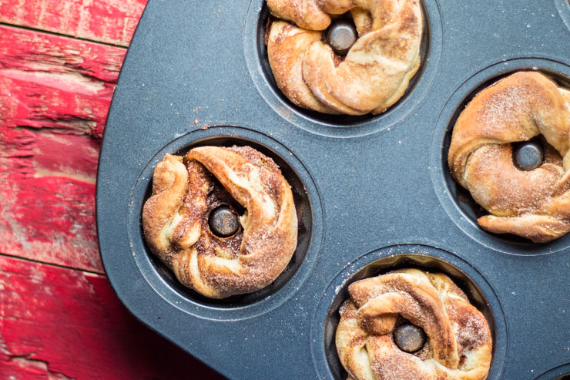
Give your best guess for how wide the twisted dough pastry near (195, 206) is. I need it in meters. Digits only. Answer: 0.075
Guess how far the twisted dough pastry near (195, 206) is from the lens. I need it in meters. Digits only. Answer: 0.373
